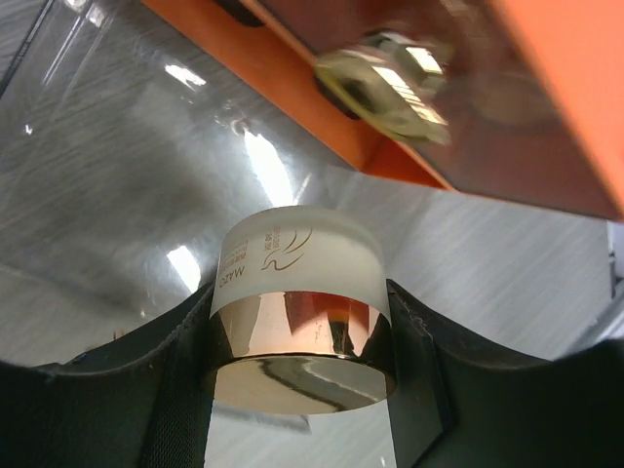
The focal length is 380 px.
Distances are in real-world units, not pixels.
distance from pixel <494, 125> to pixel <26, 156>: 0.178 metres
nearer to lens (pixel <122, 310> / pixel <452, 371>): pixel <452, 371>
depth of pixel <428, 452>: 0.083 metres
